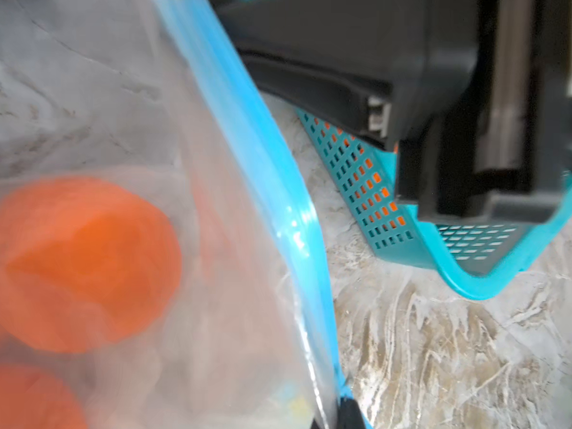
closest to cam between the spot at (544, 129) and the spot at (18, 56)?
Answer:
The spot at (544, 129).
Depth reading at the spot at (383, 402)?
Answer:
24.2 centimeters.
How far away from the viewer does the spot at (491, 407) sit?
Answer:
27.1 centimeters.
The spot at (18, 56) is how far from the spot at (383, 402)?
Answer:
33.5 centimeters.
